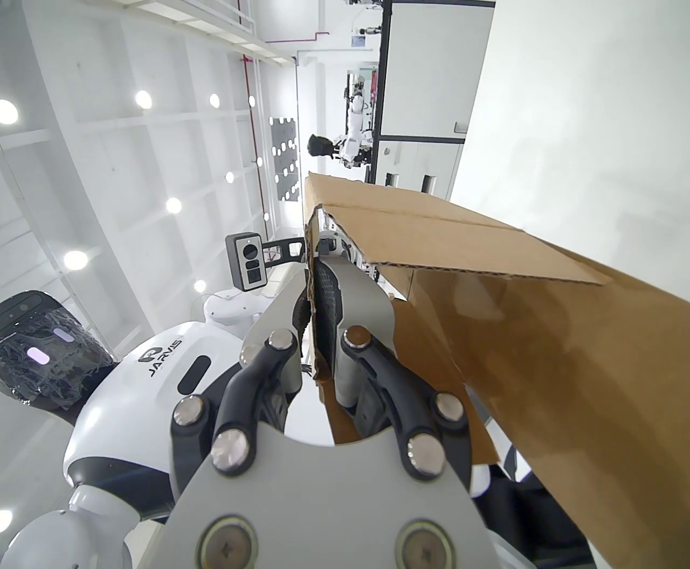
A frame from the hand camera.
The point at (586, 57) sits 0.8 ft from the camera.
Comparing the point at (283, 406) with the point at (192, 104), the object at greater depth is the point at (192, 104).
The photo places the point at (276, 221) at a depth of 22.1 ft.
Seen from the camera, the point at (280, 32) lies at a depth of 16.4 ft.
A straight line from the point at (365, 111) to the point at (283, 406) would be 6.7 ft long.
